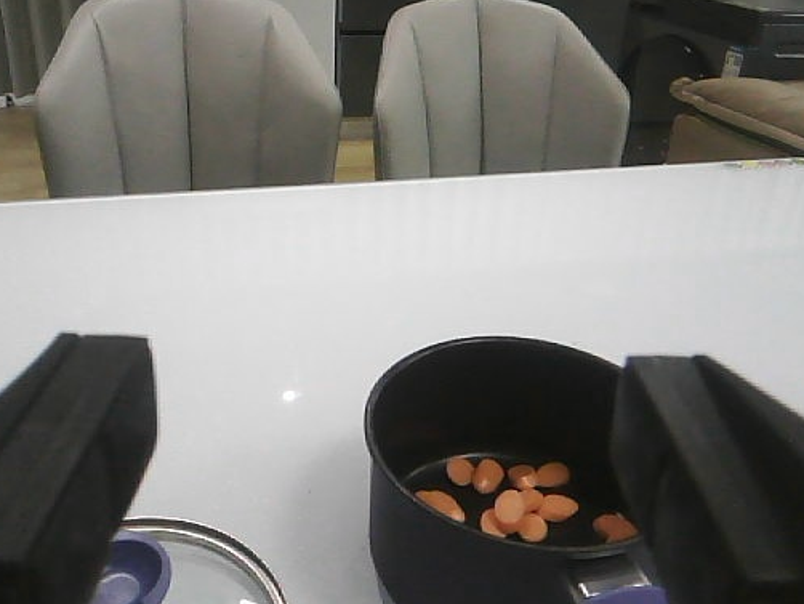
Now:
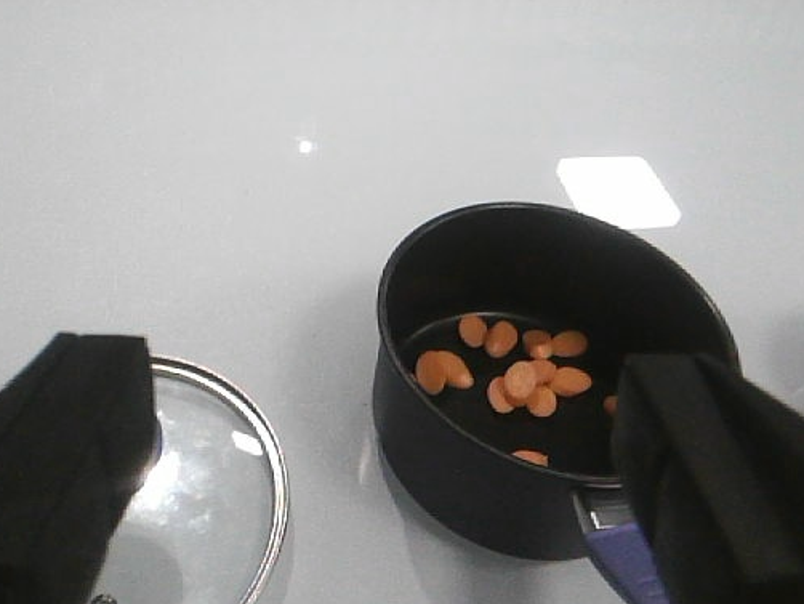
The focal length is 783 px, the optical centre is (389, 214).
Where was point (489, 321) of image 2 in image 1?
[475, 461]
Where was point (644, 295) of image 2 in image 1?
[611, 409]
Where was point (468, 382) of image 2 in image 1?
[460, 517]
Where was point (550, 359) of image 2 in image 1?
[535, 488]
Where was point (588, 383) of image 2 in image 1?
[575, 507]
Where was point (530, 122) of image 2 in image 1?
[495, 293]
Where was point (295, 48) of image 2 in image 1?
[275, 251]
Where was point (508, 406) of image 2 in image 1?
[501, 536]
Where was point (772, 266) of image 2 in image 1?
hidden
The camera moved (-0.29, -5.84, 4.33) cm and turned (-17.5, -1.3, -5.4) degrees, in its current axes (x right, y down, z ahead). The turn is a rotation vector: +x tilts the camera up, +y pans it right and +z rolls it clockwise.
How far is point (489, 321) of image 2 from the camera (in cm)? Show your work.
Same point in image 1: (475, 461)
Lens distortion: small
With the camera's turn undone = (475, 461) rotated by (17.5, 1.3, 5.4) degrees = (477, 222)
Disparity in y = 222 - 321 = -99 px
Pixels from centre = 222 - 214 = 8 px
Depth = (focal length * move down - pixels from centre * move ahead) / disparity = (783 * (-5.84) - 8 * 4.33) / (-99) = (-4572.72 - 34.64) / (-99) = -4607.36 / (-99) = 46.5 cm
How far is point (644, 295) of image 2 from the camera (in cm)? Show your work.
Same point in image 1: (611, 409)
Lens distortion: small
With the camera's turn undone = (611, 409) rotated by (17.5, 1.3, 5.4) degrees = (615, 187)
Disparity in y = 187 - 295 = -108 px
Pixels from centre = 187 - 214 = -27 px
Depth = (focal length * move down - pixels from centre * move ahead) / disparity = (783 * (-5.84) - (-27) * 4.33) / (-108) = (-4572.72 - (-116.91)) / (-108) = -4455.81 / (-108) = 41.3 cm
